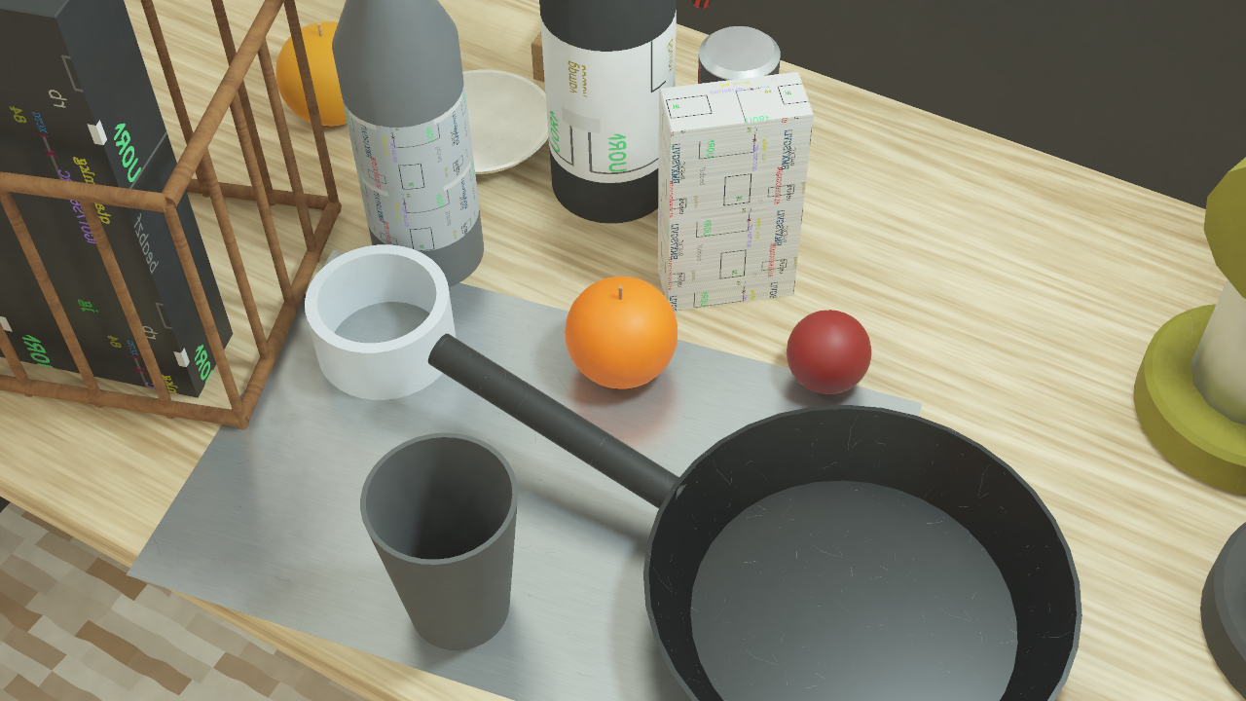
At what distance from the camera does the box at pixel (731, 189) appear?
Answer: roughly 950 millimetres
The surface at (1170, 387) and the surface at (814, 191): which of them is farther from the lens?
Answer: the surface at (814, 191)
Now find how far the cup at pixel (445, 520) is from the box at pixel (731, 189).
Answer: roughly 269 millimetres
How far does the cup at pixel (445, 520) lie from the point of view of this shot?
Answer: roughly 876 millimetres
